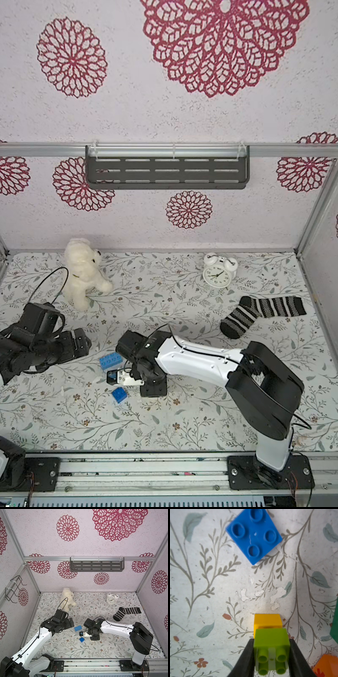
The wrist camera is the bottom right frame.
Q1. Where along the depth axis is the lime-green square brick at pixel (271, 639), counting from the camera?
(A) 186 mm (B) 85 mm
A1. B

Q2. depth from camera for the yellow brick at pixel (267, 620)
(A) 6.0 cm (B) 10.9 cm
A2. B

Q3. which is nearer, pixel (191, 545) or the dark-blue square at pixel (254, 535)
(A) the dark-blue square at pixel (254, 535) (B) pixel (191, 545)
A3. A

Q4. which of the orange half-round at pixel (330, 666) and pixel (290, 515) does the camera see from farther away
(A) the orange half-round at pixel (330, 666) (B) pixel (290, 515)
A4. A

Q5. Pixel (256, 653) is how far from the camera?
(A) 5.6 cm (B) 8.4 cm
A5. B

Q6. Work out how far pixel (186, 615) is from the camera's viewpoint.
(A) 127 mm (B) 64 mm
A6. A

